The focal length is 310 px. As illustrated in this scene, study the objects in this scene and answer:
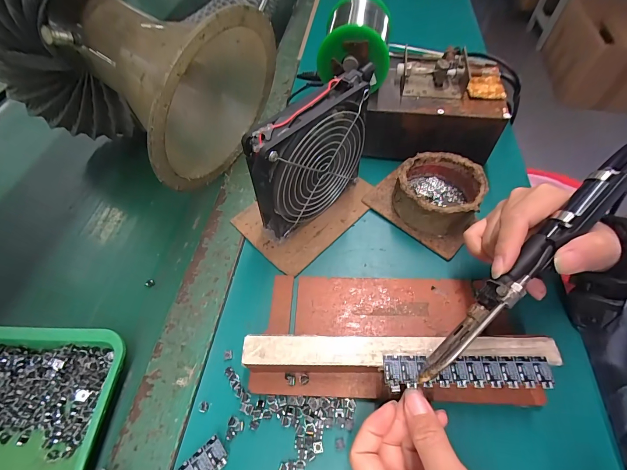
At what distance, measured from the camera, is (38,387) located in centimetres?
24.7

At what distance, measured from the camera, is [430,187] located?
1.108 feet

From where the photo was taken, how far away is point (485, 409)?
0.227m

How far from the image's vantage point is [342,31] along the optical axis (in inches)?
10.61

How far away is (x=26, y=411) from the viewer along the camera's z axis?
23.8 cm

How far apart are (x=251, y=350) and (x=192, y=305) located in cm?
9.2

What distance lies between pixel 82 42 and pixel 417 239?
1.184 feet

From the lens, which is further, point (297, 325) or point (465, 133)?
point (465, 133)

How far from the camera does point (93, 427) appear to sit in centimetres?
22.1

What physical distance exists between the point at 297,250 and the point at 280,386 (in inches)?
4.95

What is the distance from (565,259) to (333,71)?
253mm

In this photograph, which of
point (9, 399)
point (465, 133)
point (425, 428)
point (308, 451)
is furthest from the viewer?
point (465, 133)

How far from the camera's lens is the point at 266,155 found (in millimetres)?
222

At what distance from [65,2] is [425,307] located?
0.420 metres

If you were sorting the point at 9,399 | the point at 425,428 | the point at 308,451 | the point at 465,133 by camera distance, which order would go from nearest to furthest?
the point at 425,428 → the point at 308,451 → the point at 9,399 → the point at 465,133

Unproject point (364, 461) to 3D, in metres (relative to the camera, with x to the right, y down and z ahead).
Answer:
(0.031, 0.139, 0.191)

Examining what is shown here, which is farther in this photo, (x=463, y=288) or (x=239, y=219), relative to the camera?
(x=239, y=219)

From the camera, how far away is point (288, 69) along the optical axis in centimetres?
49.6

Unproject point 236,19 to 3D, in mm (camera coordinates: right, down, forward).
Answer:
(-60, -166, 240)

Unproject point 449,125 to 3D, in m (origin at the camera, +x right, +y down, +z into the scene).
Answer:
(0.143, -0.115, 0.326)

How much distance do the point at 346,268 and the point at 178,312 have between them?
0.161 meters

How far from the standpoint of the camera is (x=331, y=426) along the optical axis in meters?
0.227

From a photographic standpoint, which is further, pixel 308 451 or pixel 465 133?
pixel 465 133
